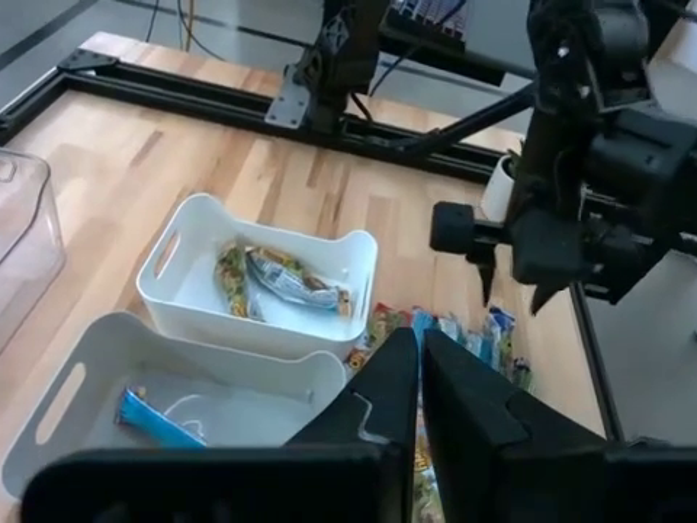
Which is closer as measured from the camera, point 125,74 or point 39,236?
point 39,236

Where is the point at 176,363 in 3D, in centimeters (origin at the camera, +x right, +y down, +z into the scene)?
(-14.3, 8.6, 40.1)

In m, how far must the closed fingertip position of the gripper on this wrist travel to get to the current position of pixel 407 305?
0.42

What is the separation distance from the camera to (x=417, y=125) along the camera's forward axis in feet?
2.53

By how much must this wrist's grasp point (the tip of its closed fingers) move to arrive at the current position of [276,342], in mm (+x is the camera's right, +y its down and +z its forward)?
(-75, 47, 284)

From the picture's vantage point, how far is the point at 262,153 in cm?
66.1

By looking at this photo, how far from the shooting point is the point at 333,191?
635mm

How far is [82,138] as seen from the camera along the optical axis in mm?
617

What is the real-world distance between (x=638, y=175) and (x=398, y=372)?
0.30 metres

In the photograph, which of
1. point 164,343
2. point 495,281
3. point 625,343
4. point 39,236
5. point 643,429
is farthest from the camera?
point 625,343

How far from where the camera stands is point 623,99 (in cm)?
32.4

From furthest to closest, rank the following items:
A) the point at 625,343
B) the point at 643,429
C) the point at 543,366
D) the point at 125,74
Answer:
the point at 625,343, the point at 643,429, the point at 125,74, the point at 543,366

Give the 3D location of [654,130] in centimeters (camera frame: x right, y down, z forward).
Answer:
(20.7, -8.9, 30.5)

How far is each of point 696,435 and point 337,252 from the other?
1582mm

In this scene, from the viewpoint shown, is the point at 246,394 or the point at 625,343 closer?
the point at 246,394

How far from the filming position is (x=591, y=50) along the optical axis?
315mm

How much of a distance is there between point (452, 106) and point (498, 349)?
6.904 feet

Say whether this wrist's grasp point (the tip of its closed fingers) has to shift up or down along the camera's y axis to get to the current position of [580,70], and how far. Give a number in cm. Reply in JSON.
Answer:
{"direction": "up", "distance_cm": 15.6}

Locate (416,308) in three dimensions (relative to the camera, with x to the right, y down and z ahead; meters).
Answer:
(0.073, 0.051, 0.504)

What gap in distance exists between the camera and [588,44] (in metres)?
0.32

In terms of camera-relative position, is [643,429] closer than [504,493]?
No

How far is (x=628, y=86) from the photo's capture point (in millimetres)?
327

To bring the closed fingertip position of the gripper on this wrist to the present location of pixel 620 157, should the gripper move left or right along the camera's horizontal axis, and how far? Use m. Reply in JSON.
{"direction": "right", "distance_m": 0.172}

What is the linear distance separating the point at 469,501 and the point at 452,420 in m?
0.01

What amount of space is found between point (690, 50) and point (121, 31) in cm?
378.8

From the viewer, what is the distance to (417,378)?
0.263 feet

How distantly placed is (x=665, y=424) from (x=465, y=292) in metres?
1.35
